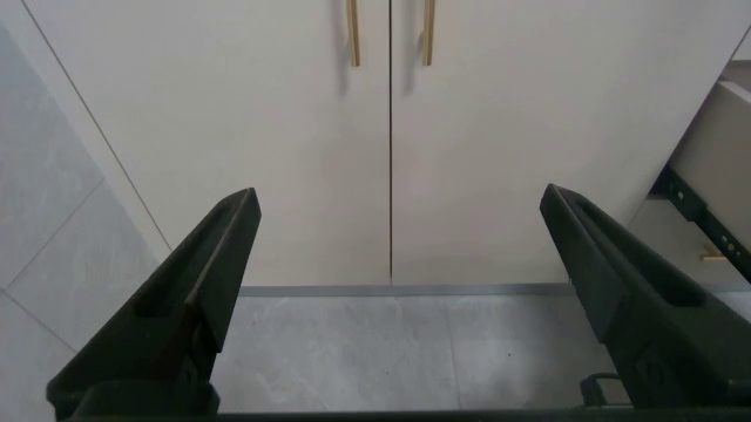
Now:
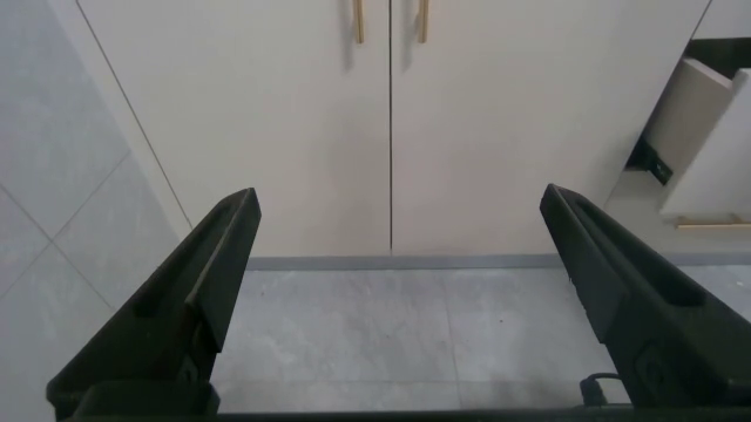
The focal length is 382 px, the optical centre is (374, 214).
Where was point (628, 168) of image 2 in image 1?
[652, 195]
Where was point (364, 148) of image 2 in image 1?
[361, 176]
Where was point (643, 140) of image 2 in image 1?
[670, 166]
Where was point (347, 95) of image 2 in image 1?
[342, 120]
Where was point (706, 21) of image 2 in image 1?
[747, 42]
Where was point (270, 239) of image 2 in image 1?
[261, 264]
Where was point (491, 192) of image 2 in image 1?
[500, 221]
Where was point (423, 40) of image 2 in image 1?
[427, 62]
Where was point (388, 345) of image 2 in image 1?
[388, 382]
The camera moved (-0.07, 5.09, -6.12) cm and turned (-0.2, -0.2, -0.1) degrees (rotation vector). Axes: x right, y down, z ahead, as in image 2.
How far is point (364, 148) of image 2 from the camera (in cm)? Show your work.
In image 1: (361, 176)
Lens distortion: small
Without the rotation = (361, 176) rotated by (0.2, 0.2, 0.1) degrees = (362, 175)
Disparity in y = 175 - 148 = 27 px
Pixels from centre = 175 - 214 = -39 px
Depth = (focal length * move down - pixels from centre * move ahead) / disparity = (382 * 5.09 - (-39) * (-6.12)) / 27 = (1944.38 - 238.68) / 27 = 1705.7 / 27 = 63.2 cm
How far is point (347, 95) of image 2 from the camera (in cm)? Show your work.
In image 1: (342, 120)
Lens distortion: small
Without the rotation = (342, 120) rotated by (0.2, 0.2, 0.1) degrees = (343, 119)
Disparity in y = 119 - 95 = 24 px
Pixels from centre = 119 - 214 = -95 px
Depth = (focal length * move down - pixels from centre * move ahead) / disparity = (382 * 5.09 - (-95) * (-6.12)) / 24 = (1944.38 - 581.4) / 24 = 1362.98 / 24 = 56.8 cm
